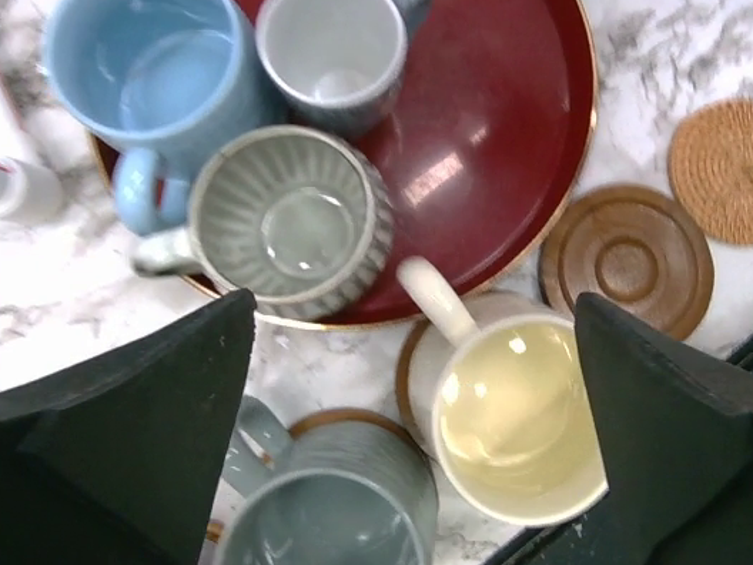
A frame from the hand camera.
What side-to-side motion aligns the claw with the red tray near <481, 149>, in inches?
1.3in right
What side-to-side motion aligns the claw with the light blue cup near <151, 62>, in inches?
6.6in left
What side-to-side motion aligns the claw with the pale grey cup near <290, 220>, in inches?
3.3in left
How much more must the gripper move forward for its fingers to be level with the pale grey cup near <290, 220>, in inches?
5.5in
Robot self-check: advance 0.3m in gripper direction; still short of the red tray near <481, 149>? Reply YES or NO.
NO
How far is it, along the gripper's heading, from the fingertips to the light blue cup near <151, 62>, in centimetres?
21.3cm
